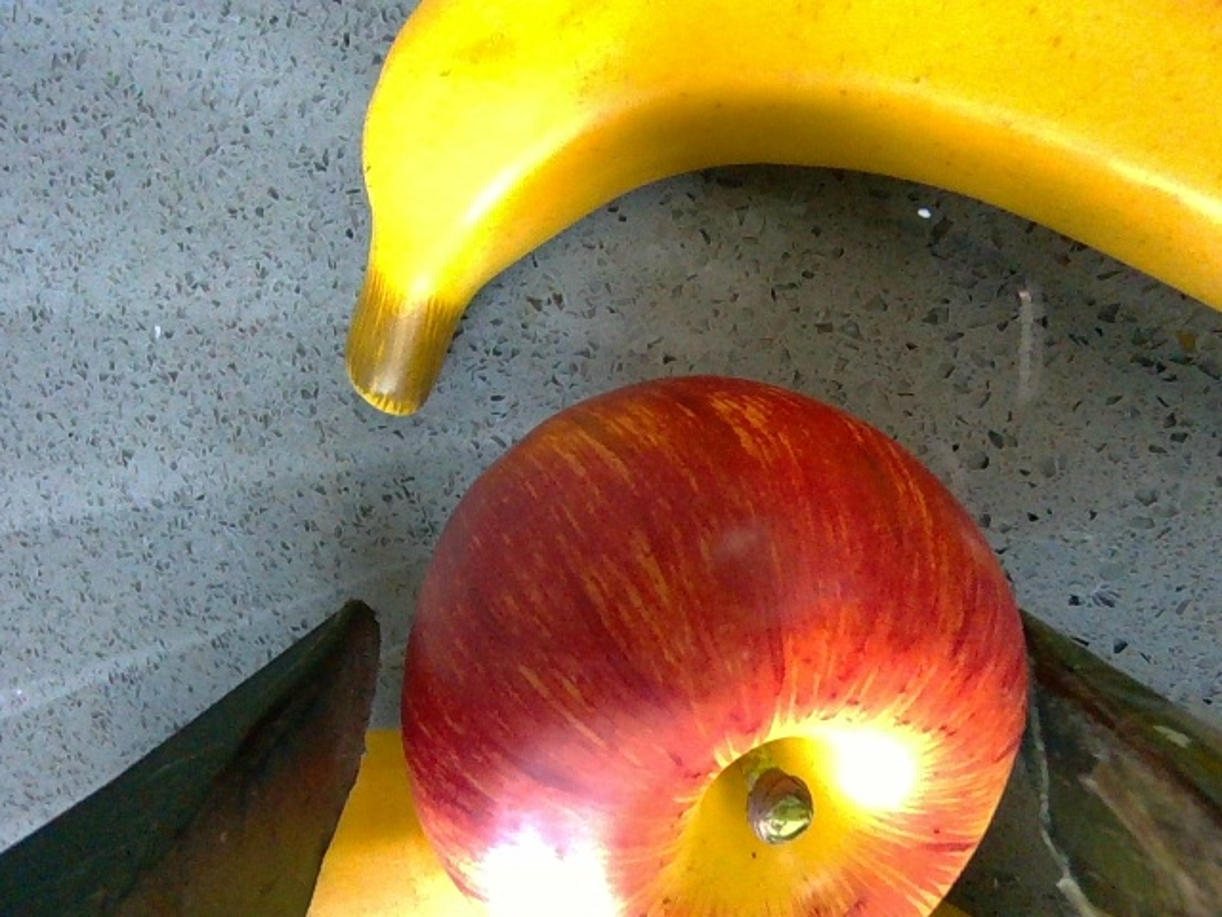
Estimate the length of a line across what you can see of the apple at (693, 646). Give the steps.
Real span ≈ 6.5 cm
Edge pixels: (407, 646), (1024, 646)
Span in the image = 1024 - 407 = 617 px
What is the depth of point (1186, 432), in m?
0.108
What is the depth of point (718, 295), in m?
0.132
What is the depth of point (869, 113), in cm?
8.9
